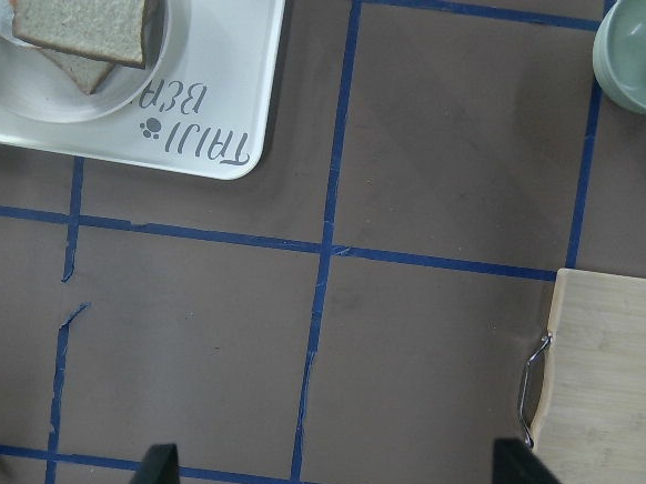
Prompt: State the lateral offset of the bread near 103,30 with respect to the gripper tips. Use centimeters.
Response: left 17.5 cm

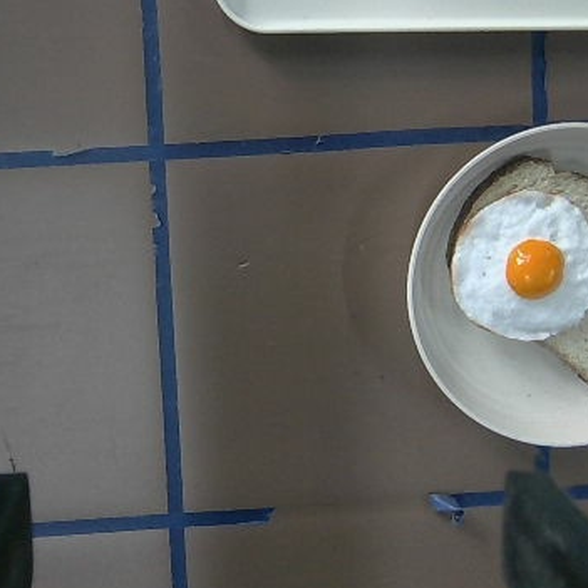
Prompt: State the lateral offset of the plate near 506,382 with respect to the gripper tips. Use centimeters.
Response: right 18.0 cm

